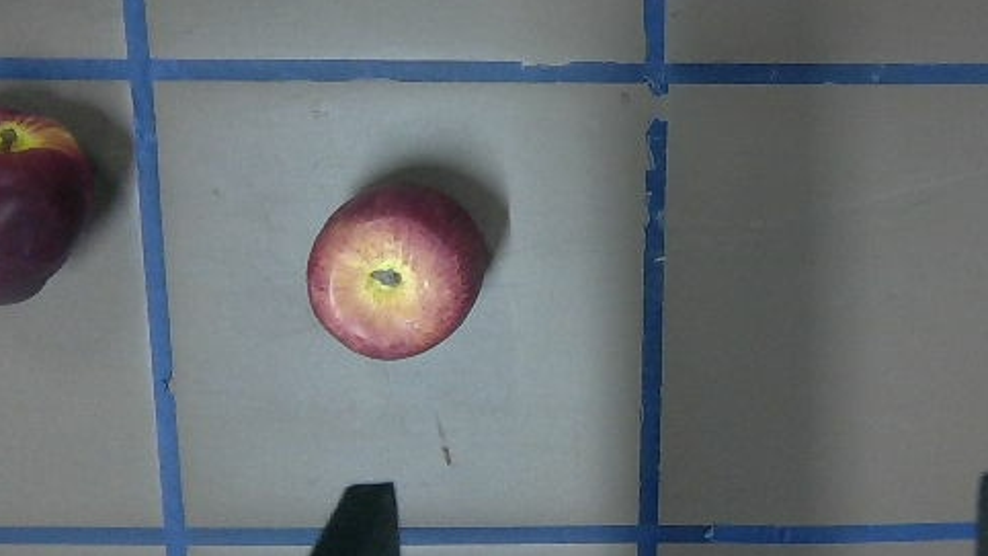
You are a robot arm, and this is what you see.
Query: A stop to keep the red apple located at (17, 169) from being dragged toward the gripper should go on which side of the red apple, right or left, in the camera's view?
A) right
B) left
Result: A) right
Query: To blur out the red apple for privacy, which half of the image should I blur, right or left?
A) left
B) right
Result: A) left
